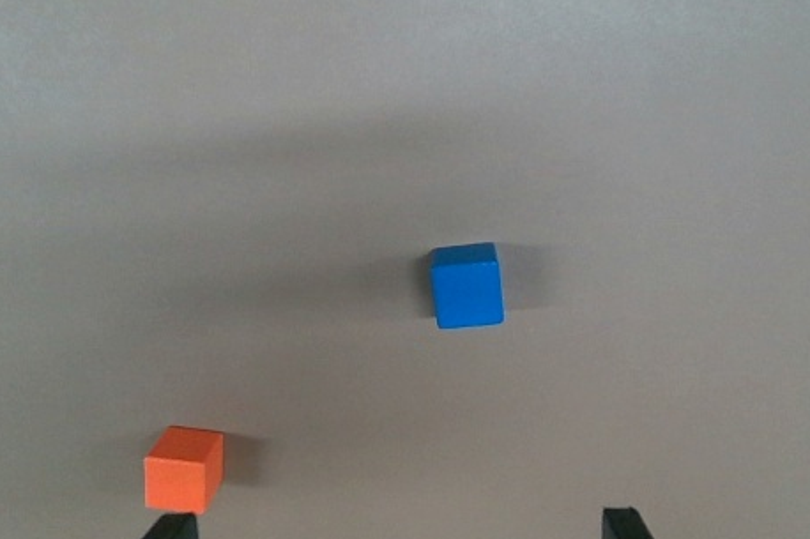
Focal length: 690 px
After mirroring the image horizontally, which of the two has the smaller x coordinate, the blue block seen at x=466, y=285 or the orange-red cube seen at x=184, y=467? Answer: The blue block
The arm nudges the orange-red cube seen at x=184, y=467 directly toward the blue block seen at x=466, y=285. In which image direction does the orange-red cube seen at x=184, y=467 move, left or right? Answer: Right
